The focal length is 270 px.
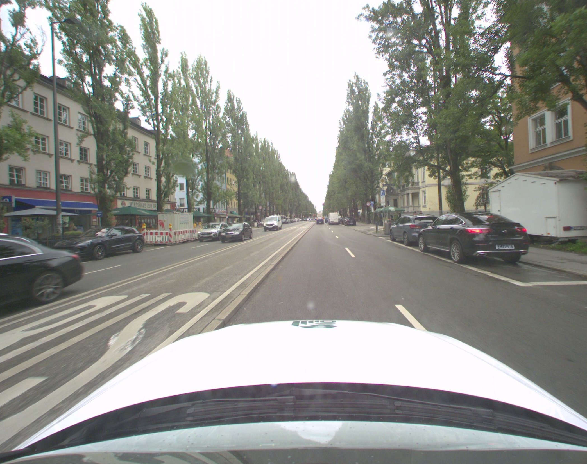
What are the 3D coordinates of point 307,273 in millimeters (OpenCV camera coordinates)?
(401, 1102, 7542)

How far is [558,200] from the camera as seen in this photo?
9.44m

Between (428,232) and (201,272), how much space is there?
839 centimetres

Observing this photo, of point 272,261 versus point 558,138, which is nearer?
point 272,261

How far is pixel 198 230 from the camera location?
25565 millimetres

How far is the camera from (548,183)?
9.80m

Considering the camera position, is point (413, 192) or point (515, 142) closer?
point (515, 142)

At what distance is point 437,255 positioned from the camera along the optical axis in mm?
9997

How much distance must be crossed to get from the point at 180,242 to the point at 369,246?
15.8m

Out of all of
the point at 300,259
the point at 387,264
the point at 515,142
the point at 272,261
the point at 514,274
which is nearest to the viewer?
the point at 514,274

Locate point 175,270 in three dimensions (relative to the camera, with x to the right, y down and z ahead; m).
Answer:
(-3.46, 1.11, 8.39)

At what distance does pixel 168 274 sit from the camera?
7.82 m

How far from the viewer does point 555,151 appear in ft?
54.6

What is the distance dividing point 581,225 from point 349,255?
8550 millimetres

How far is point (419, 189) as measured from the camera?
41.8m

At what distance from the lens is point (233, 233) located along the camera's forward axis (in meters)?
20.2

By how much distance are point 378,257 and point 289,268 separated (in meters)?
3.67

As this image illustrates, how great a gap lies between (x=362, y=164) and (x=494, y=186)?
1560 inches

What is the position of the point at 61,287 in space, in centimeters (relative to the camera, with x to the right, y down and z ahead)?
(-508, 119, 642)

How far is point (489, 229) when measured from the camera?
24.8 ft

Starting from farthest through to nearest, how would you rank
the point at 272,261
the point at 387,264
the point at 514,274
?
the point at 272,261, the point at 387,264, the point at 514,274

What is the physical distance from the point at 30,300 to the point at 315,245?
10.8m

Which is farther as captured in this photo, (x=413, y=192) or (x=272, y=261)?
(x=413, y=192)
